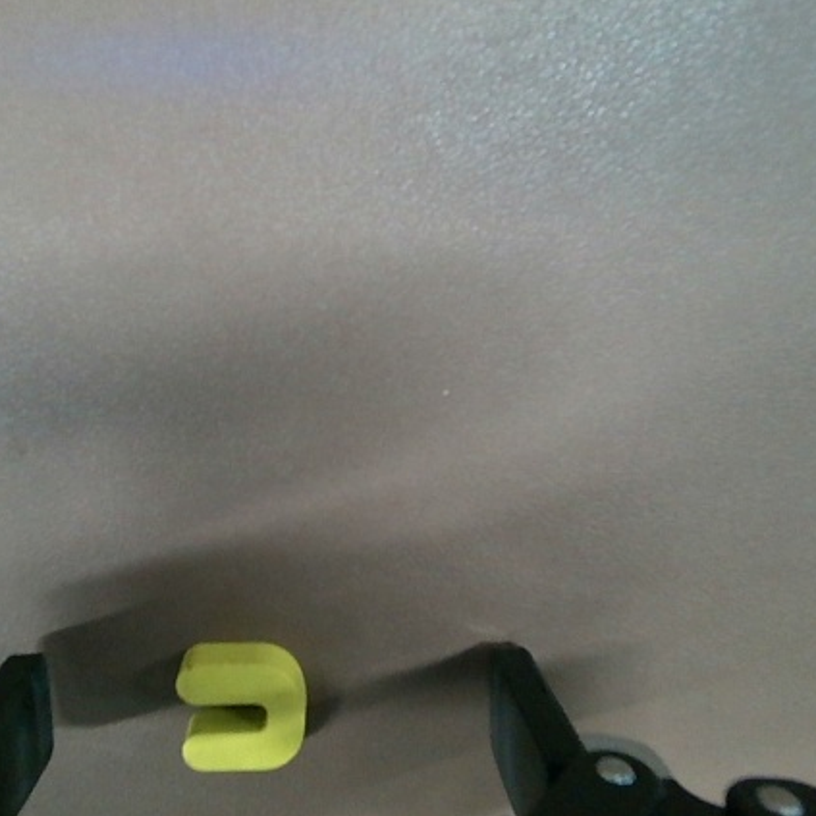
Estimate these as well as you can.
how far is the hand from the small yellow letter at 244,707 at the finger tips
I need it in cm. about 1.7 cm
